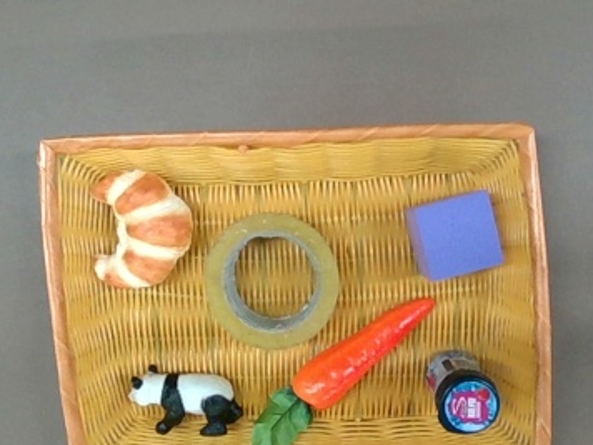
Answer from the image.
Of the basket near x=352, y=182 and the tape, the smaller one in real life is the tape.
To place the tape at the croissant, the robot would have to move it horizontally to the left in the image.
The croissant lies, in relation to the basket near x=352, y=182, on the left side of it in the image.
For the croissant versus the tape in the camera frame, the vertical direction is up.
The tape is the target; the vertical direction the basket near x=352, y=182 needs to travel in the image is down.
